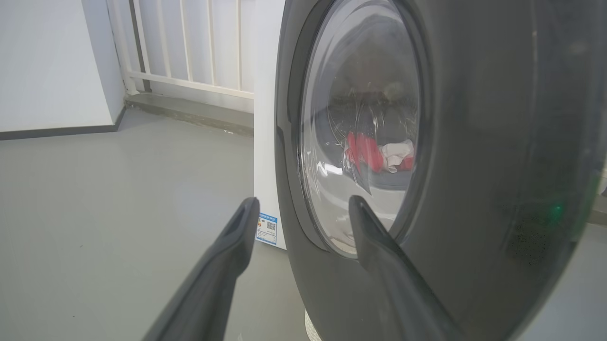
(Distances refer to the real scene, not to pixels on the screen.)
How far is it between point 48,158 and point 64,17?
26.74 inches

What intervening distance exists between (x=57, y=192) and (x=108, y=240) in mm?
401

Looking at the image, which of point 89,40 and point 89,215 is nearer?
point 89,215

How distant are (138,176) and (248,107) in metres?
0.76

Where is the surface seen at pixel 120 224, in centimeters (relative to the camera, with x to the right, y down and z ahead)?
(-61.0, 13.6, 74.5)

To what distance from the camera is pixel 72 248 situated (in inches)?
25.23

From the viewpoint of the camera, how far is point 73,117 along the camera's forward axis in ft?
3.88

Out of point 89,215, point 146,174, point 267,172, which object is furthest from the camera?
point 146,174

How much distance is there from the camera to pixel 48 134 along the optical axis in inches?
46.05

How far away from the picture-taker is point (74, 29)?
1.03 m

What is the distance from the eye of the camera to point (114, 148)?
1165 mm

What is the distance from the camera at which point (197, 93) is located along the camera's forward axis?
150.2cm

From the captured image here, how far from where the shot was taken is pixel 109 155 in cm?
110.2

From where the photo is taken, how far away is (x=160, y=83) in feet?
5.01

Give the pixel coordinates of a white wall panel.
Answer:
[47, 61]

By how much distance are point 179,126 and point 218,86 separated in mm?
388

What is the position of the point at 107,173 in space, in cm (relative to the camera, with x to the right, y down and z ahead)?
(-85.5, -4.5, 97.4)

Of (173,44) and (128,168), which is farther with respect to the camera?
(173,44)

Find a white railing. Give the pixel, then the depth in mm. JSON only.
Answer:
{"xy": [188, 47], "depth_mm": 1279}
